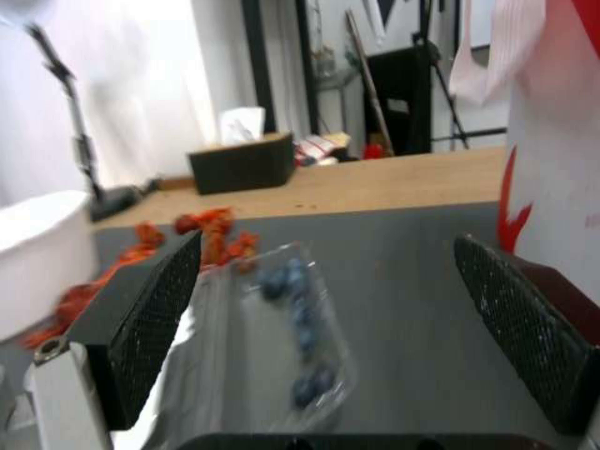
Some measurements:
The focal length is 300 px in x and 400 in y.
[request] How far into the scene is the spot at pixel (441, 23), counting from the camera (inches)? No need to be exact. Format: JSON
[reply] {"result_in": 79}
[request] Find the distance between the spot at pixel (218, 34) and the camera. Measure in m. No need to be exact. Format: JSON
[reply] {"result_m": 0.79}
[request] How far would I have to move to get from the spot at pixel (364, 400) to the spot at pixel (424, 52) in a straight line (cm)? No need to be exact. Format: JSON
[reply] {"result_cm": 173}
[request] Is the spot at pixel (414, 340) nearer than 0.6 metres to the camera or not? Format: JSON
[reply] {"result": true}
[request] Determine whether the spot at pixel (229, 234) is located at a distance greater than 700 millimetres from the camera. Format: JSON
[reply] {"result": false}
